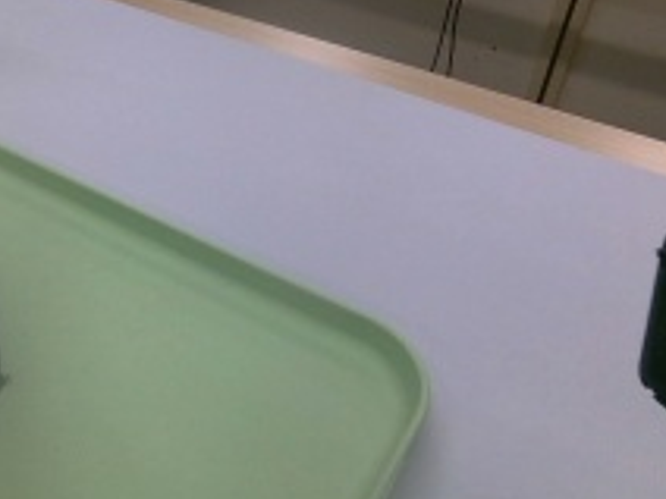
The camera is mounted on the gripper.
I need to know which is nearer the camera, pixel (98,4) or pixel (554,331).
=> Pixel (554,331)
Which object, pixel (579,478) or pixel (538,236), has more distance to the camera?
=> Pixel (538,236)
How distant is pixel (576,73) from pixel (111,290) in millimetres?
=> Around 1343 mm
